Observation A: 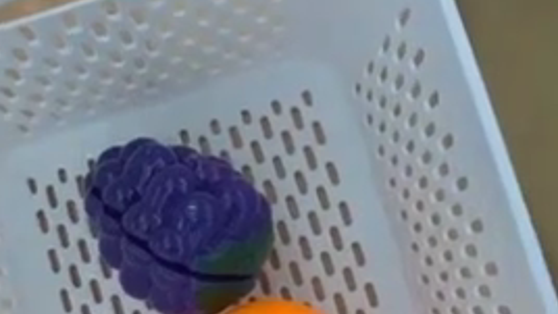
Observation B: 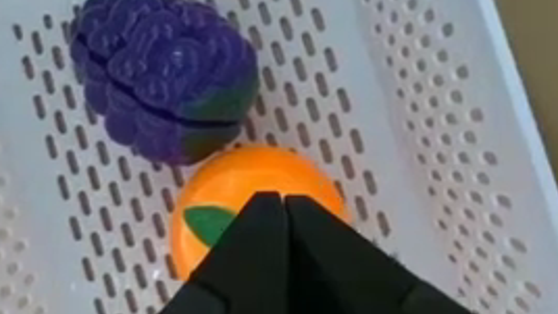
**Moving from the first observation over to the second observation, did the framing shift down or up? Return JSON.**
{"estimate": "down"}

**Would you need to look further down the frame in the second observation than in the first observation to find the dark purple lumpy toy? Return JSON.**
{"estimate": "no"}

